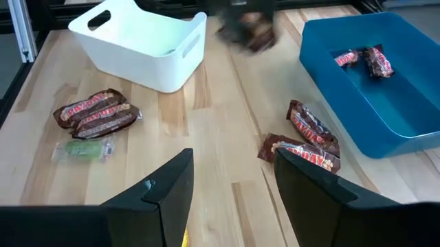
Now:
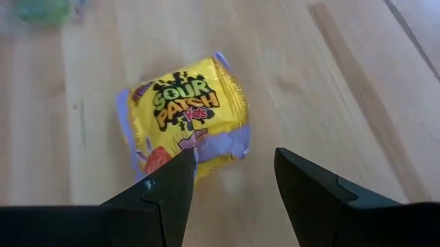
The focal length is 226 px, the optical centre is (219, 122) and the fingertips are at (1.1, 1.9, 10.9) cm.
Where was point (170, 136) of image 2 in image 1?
out of view
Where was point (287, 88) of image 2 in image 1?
[211, 231]
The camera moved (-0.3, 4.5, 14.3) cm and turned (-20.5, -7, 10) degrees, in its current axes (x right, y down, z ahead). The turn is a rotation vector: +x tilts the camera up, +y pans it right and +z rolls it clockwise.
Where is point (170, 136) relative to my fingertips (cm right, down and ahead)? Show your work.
Match in image 1: out of view, so can't triangulate
Depth by eye: about 11.6 cm
Right of the camera = (x - centre x) * depth / focal length = (170 - 219) * 11.6 / 226 = -2.5 cm
Down from the camera = (y - centre y) * depth / focal length = (136 - 122) * 11.6 / 226 = 0.7 cm
Offset = (right, down, depth) - fingertips = (-2.5, 0.7, 11.6) - (1.1, 1.9, 10.9) = (-3.6, -1.2, 0.7) cm
Between the fingers? maybe
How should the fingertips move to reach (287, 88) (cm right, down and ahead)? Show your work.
Match in image 1: (211, 231)
Lens distortion: small
Without the rotation = (211, 231) rotated by (20.5, 7, -10) degrees = (249, 141)
Shift in y = 141 - 88 = 53 px
Pixels from centre = 141 - 122 = 19 px
Depth = (focal length * move down - pixels from centre * move ahead) / shift = (226 * 4.5 - 19 * 14.3) / 53 = (1017 - 271.7) / 53 = 745.3 / 53 = 14.1 cm
Right of the camera = (x - centre x) * depth / focal length = (287 - 219) * 14.1 / 226 = 4.2 cm
Down from the camera = (y - centre y) * depth / focal length = (88 - 122) * 14.1 / 226 = -2.1 cm
Offset = (right, down, depth) - fingertips = (4.2, -2.1, 14.1) - (1.1, 1.9, 10.9) = (3.1, -4.0, 3.2) cm
Between the fingers? no
